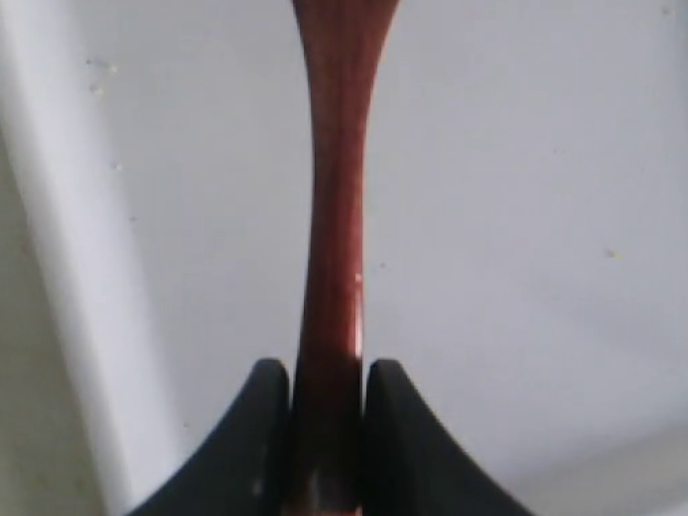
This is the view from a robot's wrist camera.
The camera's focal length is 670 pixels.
> Which is the closer of the two, the spot at (97, 60) or the spot at (643, 174)?
Comparing how far the spot at (97, 60) and the spot at (643, 174) are from the camera, the nearer is the spot at (97, 60).
> Report the depth value at the spot at (16, 0).
The estimated depth of the spot at (16, 0) from the camera is 14.3 centimetres.
> From where the camera sits, does the spot at (498, 458) lie nearer than the spot at (470, 477)? True or false?
False
> In this picture, how far from the camera is the spot at (681, 304)?
From where the picture was taken, the spot at (681, 304) is about 18.7 centimetres away.
> Estimate the true distance between the spot at (97, 60) and the spot at (681, 304).
The vector from the spot at (97, 60) to the spot at (681, 304) has a length of 16.4 centimetres.
> Estimate how far from the lens the spot at (383, 164) is.
The camera is separated from the spot at (383, 164) by 16.7 centimetres.
